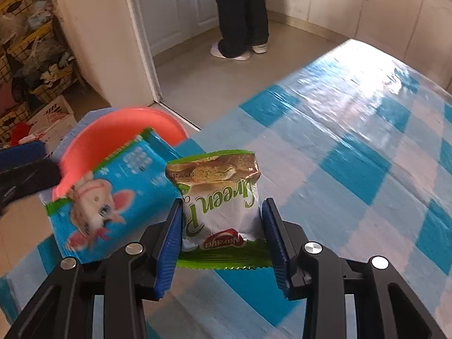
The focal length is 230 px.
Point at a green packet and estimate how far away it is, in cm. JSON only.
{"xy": [222, 230], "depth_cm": 9.8}
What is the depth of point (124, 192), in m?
0.14
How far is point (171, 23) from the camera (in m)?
1.19
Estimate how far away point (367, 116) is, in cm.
21.0
